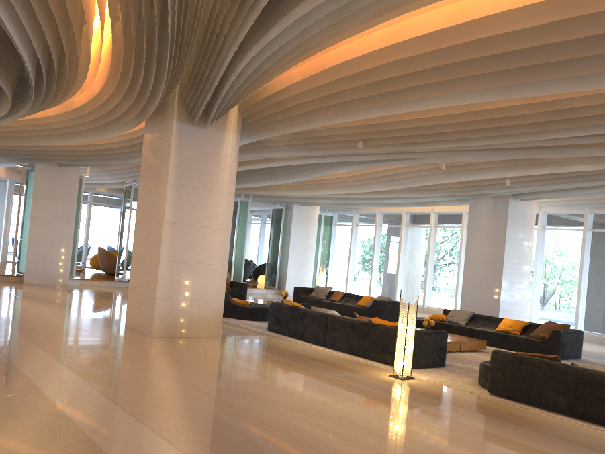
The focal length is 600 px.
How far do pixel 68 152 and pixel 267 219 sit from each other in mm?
13887

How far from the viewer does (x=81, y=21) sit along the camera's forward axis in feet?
25.5

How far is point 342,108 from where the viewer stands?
8.40 m

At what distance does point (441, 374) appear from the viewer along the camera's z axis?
28.0 ft

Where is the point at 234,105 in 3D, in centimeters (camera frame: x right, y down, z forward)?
(-109, -195, 968)

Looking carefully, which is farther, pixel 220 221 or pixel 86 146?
pixel 86 146

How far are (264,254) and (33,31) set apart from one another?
22.8m

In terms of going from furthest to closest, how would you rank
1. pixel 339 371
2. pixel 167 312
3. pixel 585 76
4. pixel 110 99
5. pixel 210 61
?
pixel 110 99 > pixel 167 312 > pixel 339 371 > pixel 210 61 > pixel 585 76

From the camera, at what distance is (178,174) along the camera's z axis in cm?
984

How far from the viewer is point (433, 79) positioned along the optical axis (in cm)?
688

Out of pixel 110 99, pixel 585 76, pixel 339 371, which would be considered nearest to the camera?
pixel 585 76

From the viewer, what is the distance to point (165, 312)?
9.73 metres

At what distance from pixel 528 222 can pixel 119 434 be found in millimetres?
13430

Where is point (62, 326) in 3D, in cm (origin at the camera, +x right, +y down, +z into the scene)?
(-397, 165, 990)

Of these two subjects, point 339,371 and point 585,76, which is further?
point 339,371

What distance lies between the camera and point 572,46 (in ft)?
18.8

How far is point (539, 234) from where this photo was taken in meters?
17.1

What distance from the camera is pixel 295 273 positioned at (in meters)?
23.0

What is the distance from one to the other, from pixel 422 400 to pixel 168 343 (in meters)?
4.20

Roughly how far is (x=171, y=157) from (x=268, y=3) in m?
4.67

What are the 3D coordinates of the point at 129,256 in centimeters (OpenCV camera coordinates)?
(-581, 101, 2017)

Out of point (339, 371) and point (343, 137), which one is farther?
point (343, 137)

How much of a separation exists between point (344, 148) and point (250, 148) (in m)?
2.44
